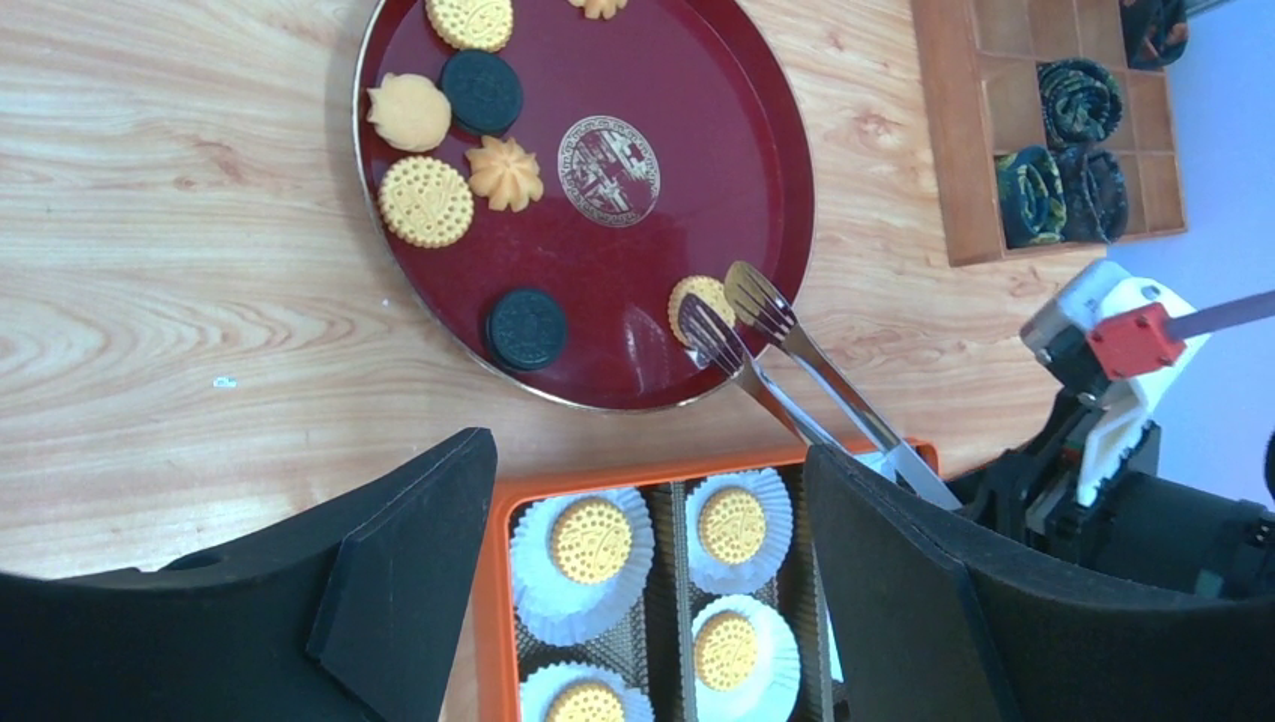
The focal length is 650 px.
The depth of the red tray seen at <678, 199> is 431 mm.
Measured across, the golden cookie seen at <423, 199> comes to 47 mm.
